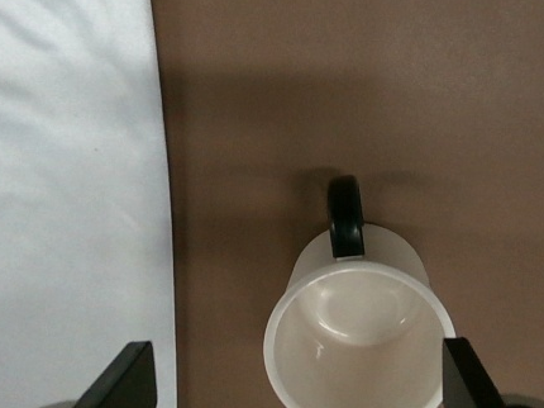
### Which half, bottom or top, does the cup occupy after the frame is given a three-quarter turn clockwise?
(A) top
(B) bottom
A

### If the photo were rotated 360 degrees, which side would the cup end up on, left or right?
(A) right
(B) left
A

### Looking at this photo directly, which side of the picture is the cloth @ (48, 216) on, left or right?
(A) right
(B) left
B

